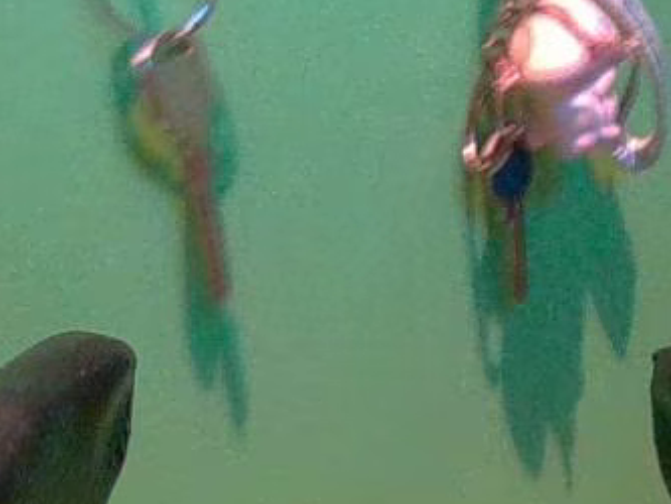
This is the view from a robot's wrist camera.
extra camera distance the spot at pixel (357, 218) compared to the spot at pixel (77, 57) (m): 0.045
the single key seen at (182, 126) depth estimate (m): 0.161
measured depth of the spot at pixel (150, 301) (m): 0.162
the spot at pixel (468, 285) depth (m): 0.221
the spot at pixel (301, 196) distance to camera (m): 0.181
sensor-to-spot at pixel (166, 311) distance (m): 0.165
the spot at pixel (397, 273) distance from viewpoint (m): 0.204
